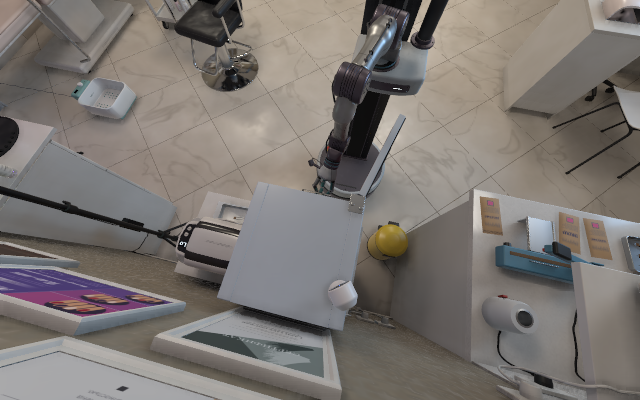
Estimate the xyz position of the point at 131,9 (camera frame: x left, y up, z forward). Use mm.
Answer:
(2112, 2134, 2563)

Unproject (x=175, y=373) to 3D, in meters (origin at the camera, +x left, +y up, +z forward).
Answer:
(0.142, -0.170, 0.224)

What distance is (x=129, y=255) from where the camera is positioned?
141.6 centimetres

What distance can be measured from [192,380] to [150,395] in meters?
0.037

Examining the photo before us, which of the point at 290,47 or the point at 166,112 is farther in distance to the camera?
the point at 290,47

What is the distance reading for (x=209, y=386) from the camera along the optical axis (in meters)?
0.219

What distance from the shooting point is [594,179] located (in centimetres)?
194.2

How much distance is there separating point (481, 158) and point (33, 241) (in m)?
2.902

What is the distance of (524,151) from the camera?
6.663 feet

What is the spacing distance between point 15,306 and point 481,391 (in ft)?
2.597

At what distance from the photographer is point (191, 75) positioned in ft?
7.616

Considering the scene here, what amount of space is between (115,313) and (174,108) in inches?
93.79

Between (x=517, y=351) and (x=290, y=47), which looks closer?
(x=517, y=351)

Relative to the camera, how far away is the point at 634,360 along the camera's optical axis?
43.2 cm

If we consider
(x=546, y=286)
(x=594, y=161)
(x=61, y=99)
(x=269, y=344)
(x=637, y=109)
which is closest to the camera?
(x=269, y=344)

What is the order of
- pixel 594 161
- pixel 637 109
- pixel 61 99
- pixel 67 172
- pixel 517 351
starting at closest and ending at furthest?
pixel 517 351
pixel 67 172
pixel 637 109
pixel 594 161
pixel 61 99

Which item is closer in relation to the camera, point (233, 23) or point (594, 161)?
point (233, 23)

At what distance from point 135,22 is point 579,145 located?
15.375 ft

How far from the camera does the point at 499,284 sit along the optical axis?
2.672 ft

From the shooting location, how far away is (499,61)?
238.2 centimetres

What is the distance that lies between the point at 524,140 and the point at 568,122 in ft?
1.153

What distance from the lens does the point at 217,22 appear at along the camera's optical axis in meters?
1.861

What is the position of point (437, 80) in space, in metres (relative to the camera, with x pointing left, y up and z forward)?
(-1.181, 1.201, 2.298)
